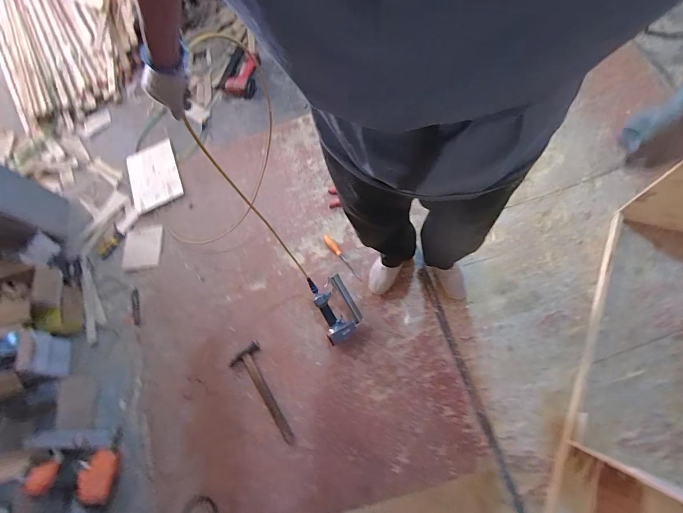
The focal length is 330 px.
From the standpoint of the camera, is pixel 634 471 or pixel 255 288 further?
pixel 255 288

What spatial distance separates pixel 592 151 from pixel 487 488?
124.6 cm

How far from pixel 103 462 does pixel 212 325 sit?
63.4cm

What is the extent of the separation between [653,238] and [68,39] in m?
3.159

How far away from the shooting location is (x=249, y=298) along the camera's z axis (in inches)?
53.04

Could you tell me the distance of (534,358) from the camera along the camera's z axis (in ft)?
3.610

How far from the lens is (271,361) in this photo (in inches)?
48.15

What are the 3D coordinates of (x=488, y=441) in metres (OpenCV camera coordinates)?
(0.469, 0.590, 1.052)

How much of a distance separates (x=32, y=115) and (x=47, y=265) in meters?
1.133

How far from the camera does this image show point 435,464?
1.051 meters

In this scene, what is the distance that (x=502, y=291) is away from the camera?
1188 millimetres

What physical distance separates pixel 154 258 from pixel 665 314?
1.916 metres

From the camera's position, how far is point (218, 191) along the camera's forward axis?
5.015 feet

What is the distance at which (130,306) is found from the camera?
147.3cm

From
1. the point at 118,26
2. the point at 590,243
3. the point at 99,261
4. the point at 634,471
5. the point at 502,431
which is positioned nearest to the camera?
the point at 634,471

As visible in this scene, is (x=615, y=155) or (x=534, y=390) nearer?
(x=534, y=390)

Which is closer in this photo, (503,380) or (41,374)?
(503,380)

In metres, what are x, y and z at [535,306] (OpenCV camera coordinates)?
(0.679, 0.175, 1.151)

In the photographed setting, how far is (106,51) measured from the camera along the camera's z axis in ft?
5.576

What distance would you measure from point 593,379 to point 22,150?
2.884 meters

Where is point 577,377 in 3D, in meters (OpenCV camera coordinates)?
(0.752, 0.385, 1.051)

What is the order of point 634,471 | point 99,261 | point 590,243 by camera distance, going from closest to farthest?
point 634,471
point 590,243
point 99,261

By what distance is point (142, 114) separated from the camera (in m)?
1.801
